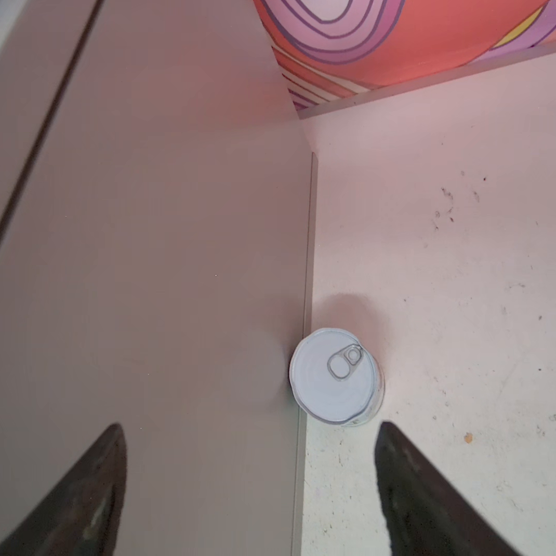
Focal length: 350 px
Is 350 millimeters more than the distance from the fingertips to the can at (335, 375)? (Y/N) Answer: Y
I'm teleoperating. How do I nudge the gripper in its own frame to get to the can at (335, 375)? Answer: 81 millimeters right / 144 millimeters down / 159 millimeters forward
